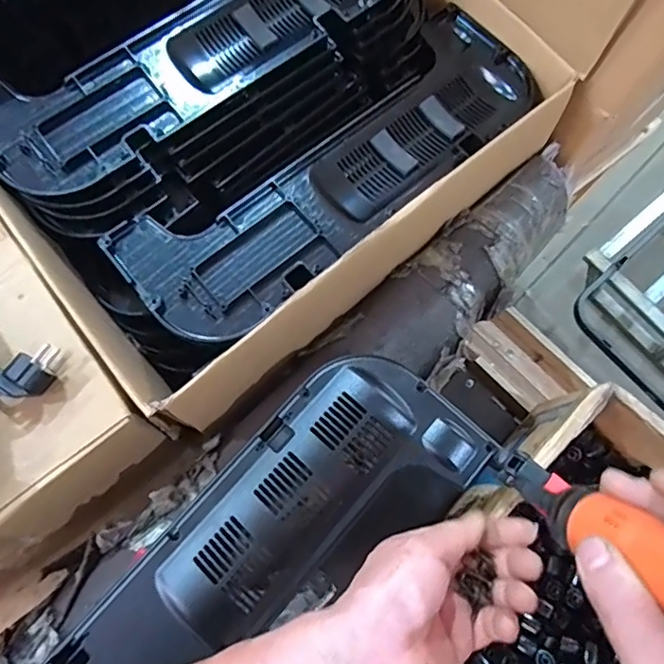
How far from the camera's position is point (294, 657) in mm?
334

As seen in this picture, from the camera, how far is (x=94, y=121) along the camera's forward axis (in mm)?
538

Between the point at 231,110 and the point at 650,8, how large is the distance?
39.8cm

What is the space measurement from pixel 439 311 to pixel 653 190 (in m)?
1.370

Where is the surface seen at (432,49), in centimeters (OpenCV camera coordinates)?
(11.6, -32.6, 61.1)

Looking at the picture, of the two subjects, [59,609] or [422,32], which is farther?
[422,32]

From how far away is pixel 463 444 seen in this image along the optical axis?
0.496 metres

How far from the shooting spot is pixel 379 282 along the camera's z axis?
1.967 feet

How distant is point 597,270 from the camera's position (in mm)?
1404

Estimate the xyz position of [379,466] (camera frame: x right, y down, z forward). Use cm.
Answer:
(4.2, 11.7, 47.4)

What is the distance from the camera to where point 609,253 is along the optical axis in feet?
4.625

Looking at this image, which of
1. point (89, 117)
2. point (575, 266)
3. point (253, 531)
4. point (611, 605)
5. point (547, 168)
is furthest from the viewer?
point (575, 266)

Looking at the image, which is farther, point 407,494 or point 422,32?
point 422,32

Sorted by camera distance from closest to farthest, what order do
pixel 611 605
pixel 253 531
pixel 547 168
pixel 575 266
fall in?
pixel 611 605
pixel 253 531
pixel 547 168
pixel 575 266

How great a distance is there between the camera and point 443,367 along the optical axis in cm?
56.7

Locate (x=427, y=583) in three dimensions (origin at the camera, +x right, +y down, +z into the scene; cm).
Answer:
(6.2, 16.3, 35.7)

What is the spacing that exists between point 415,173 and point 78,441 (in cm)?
40.8

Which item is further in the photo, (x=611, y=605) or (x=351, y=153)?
(x=351, y=153)

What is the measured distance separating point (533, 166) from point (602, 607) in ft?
1.605

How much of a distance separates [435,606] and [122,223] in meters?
0.432

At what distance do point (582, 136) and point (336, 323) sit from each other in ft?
1.207

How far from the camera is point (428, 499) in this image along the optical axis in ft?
1.656

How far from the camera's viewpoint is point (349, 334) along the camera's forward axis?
565 mm
